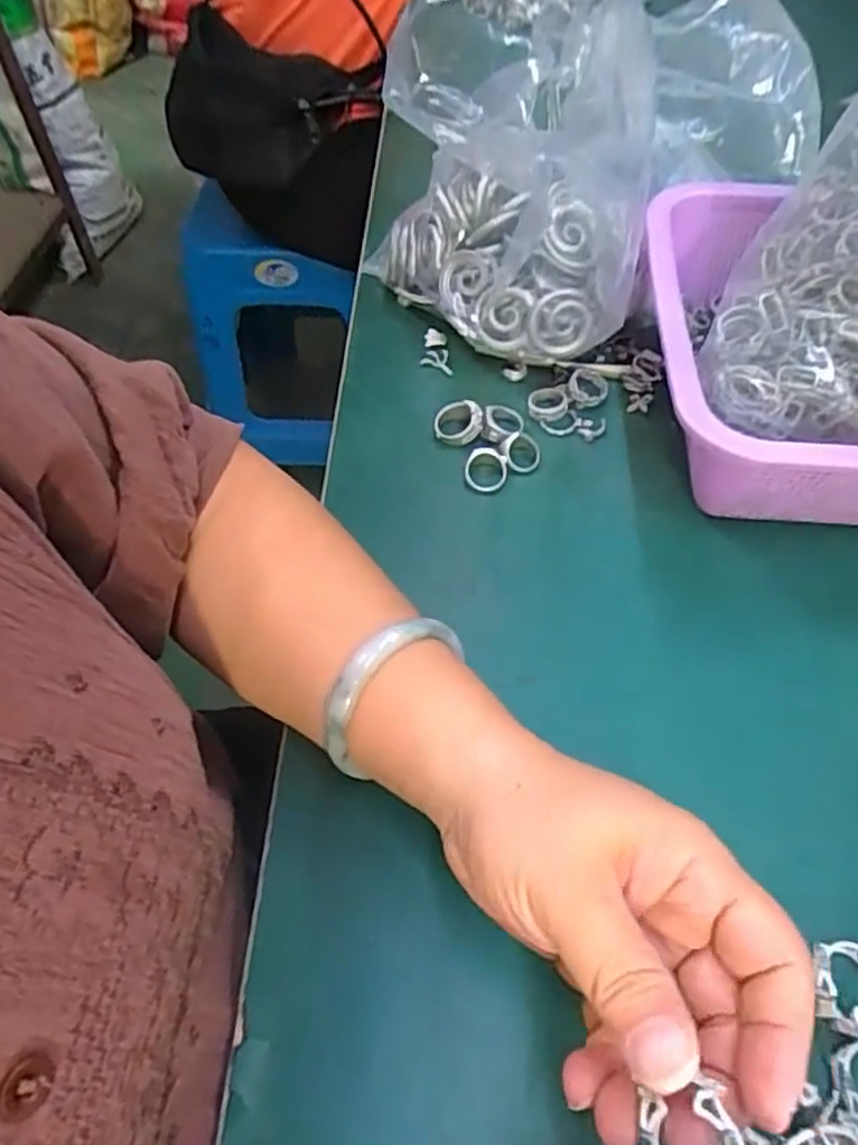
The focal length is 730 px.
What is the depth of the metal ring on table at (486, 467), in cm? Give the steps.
Edge pixels: (486, 446), (486, 494)
True size ≈ 2.7 cm
Size in pixels = 494 − 446 = 48 px
Distance from the camera = focal length × true size ÷ size in pixels = 730 × 2.7 ÷ 48 = 41.1 cm
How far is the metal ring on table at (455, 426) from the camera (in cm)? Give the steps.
Edge pixels: (433, 423), (483, 423)
True size ≈ 2.9 cm
Size in pixels = 483 − 433 = 50 px
Distance from the camera = focal length × true size ÷ size in pixels = 730 × 2.9 ÷ 50 = 42.3 cm
